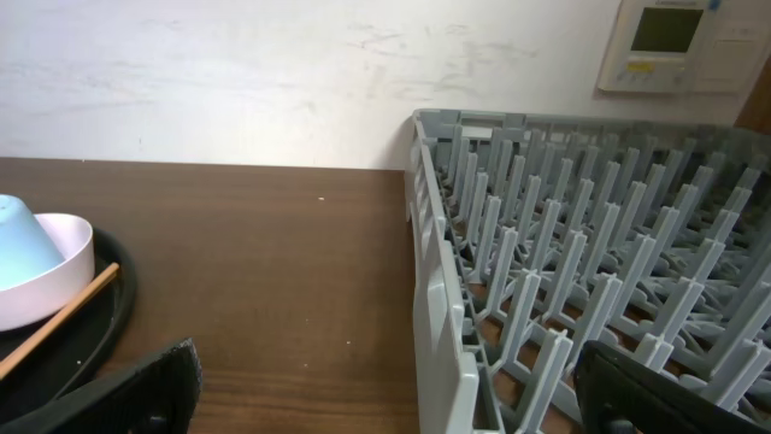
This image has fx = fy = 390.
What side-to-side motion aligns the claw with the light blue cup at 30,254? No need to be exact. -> 11 inches to the left, more or less.
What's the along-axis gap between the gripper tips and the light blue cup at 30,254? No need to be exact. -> 7 inches.
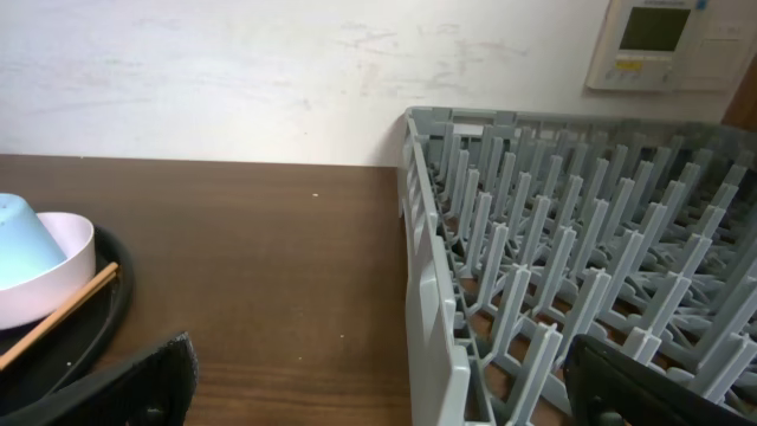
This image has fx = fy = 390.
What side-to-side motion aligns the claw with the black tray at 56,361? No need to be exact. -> 9 inches to the left, more or less.
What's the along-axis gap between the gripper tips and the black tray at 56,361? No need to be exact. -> 5 inches.
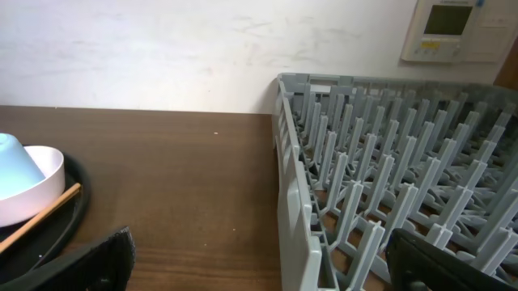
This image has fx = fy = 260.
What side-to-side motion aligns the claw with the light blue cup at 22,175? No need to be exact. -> 11 inches to the left, more or less.
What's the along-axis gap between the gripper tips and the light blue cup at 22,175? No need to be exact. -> 7 inches.
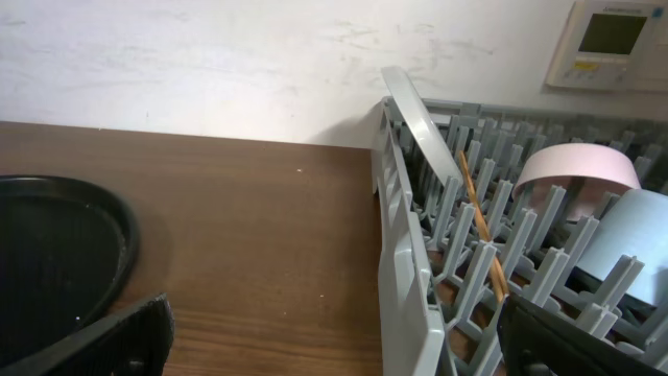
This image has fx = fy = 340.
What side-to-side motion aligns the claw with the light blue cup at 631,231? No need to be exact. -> 10 inches to the right, more or less.
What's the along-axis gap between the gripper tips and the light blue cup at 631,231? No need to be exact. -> 7 inches.
